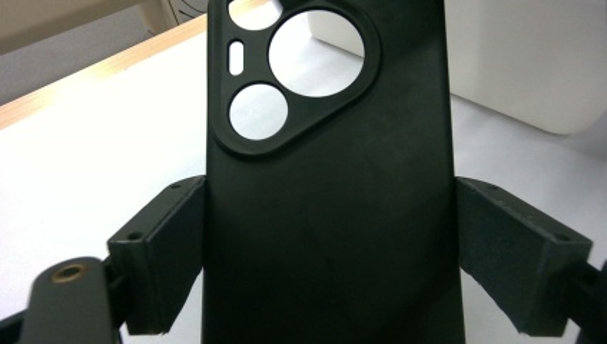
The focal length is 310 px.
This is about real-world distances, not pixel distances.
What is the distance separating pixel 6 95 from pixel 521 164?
7.230ft

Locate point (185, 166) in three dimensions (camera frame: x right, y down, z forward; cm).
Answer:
(-9.2, -0.4, 24.3)

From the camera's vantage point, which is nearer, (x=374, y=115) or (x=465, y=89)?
(x=374, y=115)

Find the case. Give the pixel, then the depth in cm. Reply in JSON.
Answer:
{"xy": [328, 215], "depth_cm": 8.5}

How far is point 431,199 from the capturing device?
0.279 feet

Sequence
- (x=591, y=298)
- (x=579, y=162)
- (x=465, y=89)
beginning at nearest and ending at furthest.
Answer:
(x=591, y=298), (x=579, y=162), (x=465, y=89)

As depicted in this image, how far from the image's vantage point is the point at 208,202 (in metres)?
0.087

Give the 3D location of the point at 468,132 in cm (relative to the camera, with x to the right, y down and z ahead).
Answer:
(12.7, -3.1, 23.8)

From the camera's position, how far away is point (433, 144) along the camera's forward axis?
0.086m

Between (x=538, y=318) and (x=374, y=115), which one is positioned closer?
(x=538, y=318)

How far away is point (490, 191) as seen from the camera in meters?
0.079

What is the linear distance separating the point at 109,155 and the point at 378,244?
0.838ft

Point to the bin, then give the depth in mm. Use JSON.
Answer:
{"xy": [530, 63], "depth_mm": 202}

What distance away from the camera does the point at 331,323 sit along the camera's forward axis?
0.277ft

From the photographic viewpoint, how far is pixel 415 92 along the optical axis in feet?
0.282

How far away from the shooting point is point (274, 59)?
332 millimetres

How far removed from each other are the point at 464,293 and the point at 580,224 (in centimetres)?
8.8

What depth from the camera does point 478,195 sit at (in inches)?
3.08

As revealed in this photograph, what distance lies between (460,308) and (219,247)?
68mm
